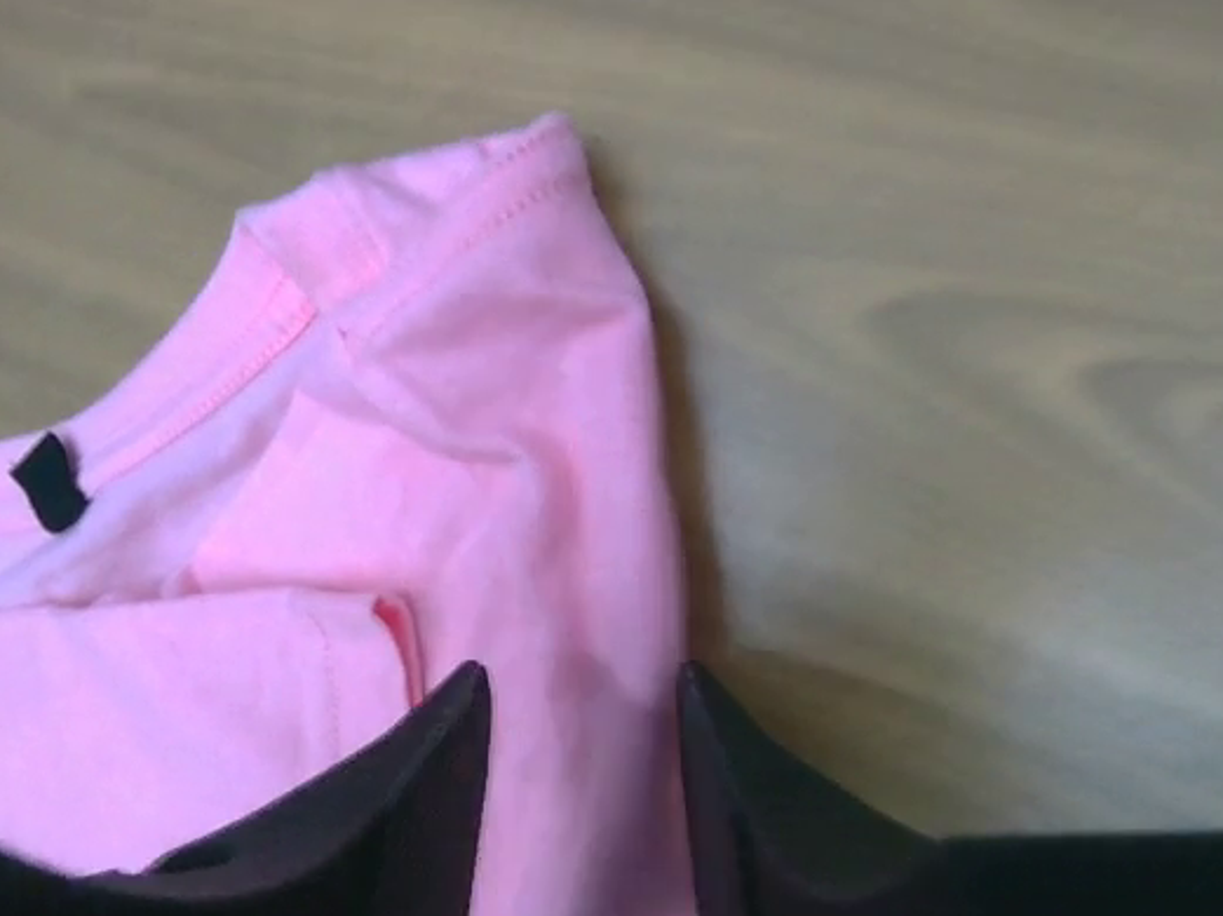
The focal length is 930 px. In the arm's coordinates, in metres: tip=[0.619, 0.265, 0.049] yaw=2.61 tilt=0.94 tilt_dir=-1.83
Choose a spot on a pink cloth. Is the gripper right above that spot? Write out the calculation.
Pink cloth: at (529, 414)
Spot straight below the gripper: (611, 674)
Error right in the picture ≈ -0.014 m
Error up in the picture ≈ 0.047 m
Picture right, in the arm's axes = (cos(yaw), sin(yaw)) = (cos(2.61), sin(2.61)) = (-0.862, 0.507)
Picture up, in the arm's axes = (-sin(yaw), cos(yaw)) = (-0.507, -0.862)
Move = error right × picture right + error up × picture up = -0.014 × (-0.862, 0.507) + 0.047 × (-0.507, -0.862) = (-0.012, -0.048) m
New position = tip + move = (0.619, 0.265) + (-0.012, -0.048) = (0.607, 0.217) m
Distance to move = √((-0.012)² + (-0.048)²) = 0.049 m
Lined up (within 0.02 m)? 0.049 ≥ 0.02, so no
